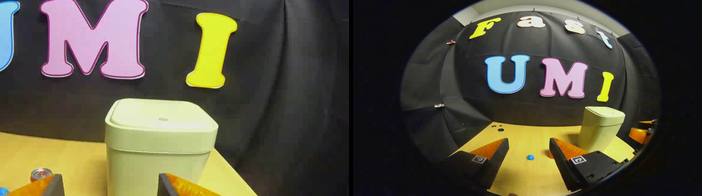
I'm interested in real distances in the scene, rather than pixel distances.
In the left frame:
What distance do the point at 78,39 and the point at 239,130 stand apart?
0.77 metres

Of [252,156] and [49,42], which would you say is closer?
[49,42]

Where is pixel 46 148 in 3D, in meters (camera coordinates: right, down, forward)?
(-0.471, 0.229, 0.597)

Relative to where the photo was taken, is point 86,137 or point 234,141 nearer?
point 86,137

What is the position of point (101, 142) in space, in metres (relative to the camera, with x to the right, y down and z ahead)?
(-0.286, 0.208, 0.723)

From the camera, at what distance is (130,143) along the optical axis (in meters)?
0.30

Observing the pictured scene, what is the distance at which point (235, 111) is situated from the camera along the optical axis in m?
0.80

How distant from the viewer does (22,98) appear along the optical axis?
549 millimetres

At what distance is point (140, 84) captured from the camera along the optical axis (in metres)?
0.65

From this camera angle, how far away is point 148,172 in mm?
312

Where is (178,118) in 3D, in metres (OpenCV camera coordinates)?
(0.008, 0.041, 0.359)

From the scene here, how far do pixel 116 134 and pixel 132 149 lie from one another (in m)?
0.04

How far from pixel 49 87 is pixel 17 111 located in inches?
7.91

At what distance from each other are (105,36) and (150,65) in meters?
0.18

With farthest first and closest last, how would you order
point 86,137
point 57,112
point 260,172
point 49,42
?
point 260,172 → point 86,137 → point 57,112 → point 49,42

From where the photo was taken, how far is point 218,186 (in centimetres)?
54.3

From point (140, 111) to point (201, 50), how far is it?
15.17 inches

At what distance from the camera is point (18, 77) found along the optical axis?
510 mm

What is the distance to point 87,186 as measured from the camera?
0.45 meters

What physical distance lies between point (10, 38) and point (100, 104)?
0.42m

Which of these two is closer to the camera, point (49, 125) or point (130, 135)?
point (130, 135)

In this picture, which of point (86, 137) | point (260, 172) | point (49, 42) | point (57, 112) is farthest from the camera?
point (260, 172)

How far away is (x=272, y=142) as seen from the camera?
0.78 meters
